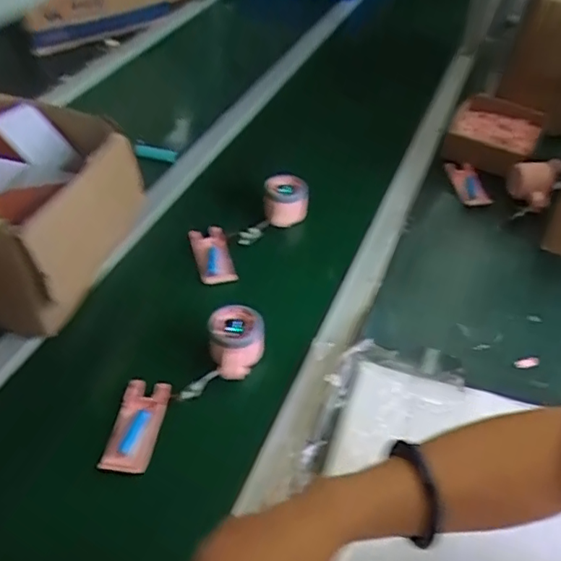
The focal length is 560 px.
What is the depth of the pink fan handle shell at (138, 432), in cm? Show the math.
Opposite edges: (157, 383), (123, 472)
Real span: about 10.2 cm
Apparent span = sqrt((157 - 123)^2 + (472 - 383)^2) = 95 px
Distance = focal length * real span / apparent span = 560 * 10.2 / 95 = 60.1 cm
